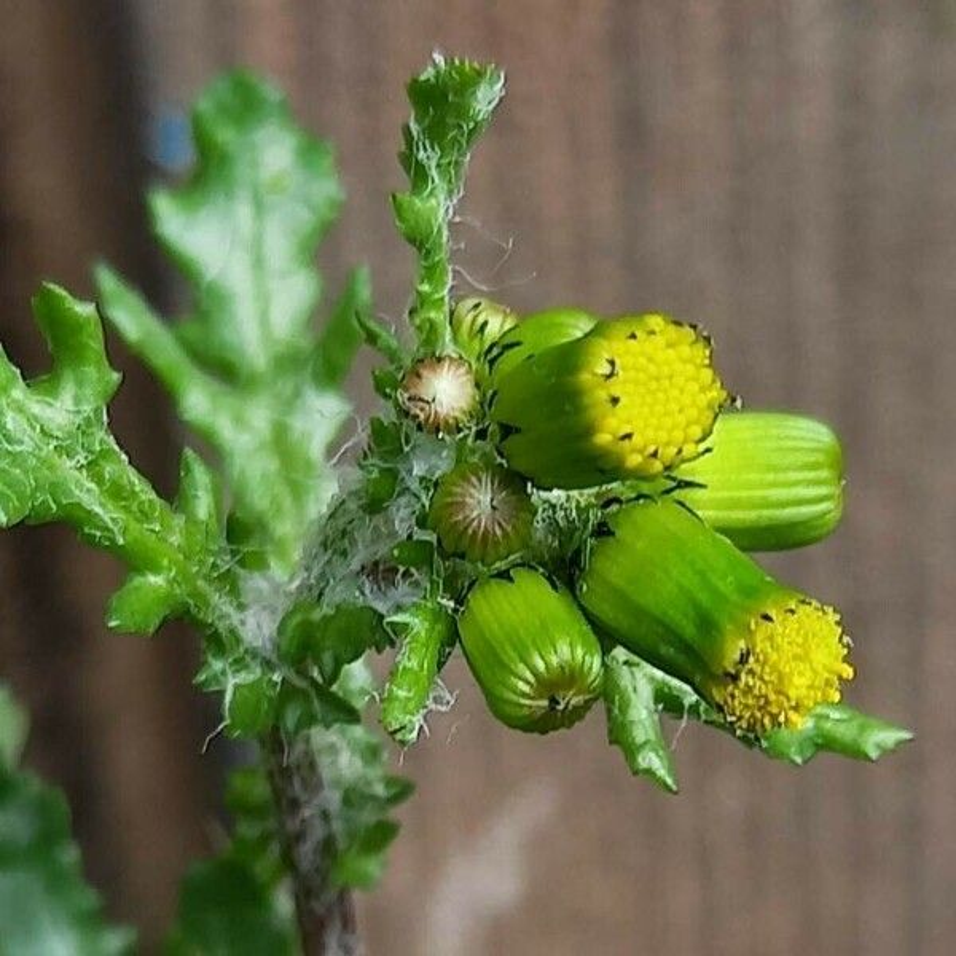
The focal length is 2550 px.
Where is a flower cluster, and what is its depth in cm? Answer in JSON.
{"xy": [623, 521], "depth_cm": 7.2}
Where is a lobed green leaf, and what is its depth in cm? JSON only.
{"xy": [250, 311], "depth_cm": 9.0}
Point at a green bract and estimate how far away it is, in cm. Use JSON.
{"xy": [713, 617], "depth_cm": 7.0}
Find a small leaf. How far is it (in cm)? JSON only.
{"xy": [440, 177], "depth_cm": 7.3}
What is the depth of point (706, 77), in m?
0.11
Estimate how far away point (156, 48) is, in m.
0.11
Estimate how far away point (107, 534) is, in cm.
7.3
